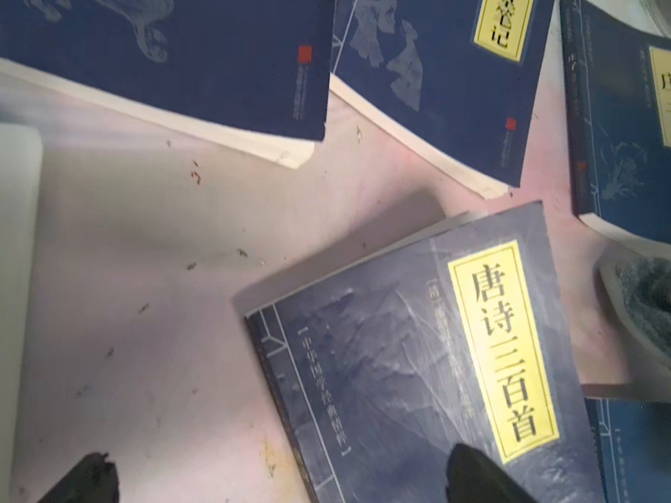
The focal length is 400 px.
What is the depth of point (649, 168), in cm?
30.0
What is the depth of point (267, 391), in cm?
15.5
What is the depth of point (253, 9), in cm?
16.4
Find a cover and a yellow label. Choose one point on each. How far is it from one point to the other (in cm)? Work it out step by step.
Cover: at (415, 356), depth ≈ 17.1 cm
Yellow label: at (494, 304), depth ≈ 17.8 cm
Offset across the image ≈ 4.3 cm
Depth offset = 17.8 - 17.1 = 0.7 cm
Straight-line distance = √(offset across the image² + depth offset²) = √(4.3² + 0.7²) = 4.4 cm
